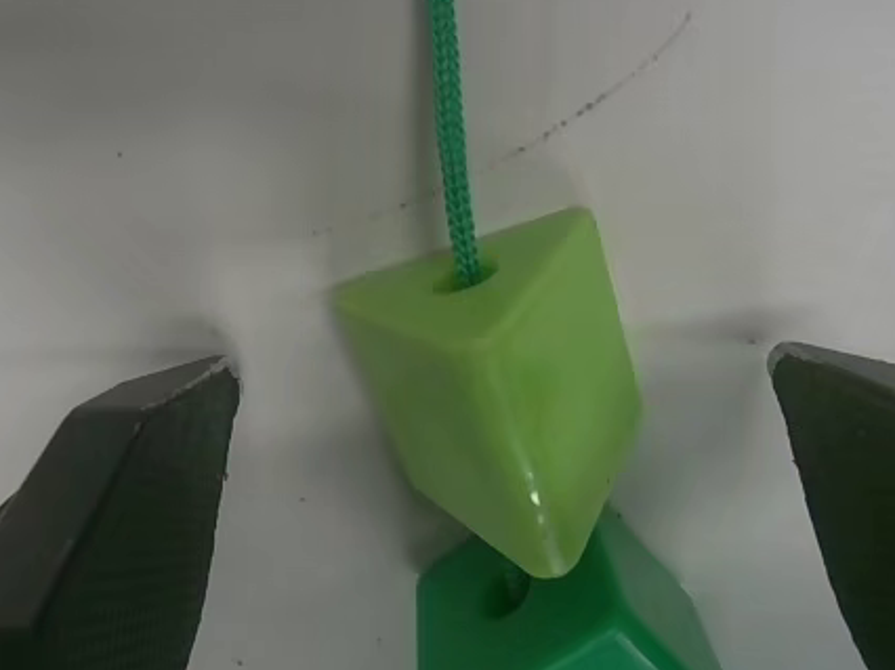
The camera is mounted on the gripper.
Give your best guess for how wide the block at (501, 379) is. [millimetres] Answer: Approximately 28 millimetres
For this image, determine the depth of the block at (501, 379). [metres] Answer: Approximately 0.076 metres
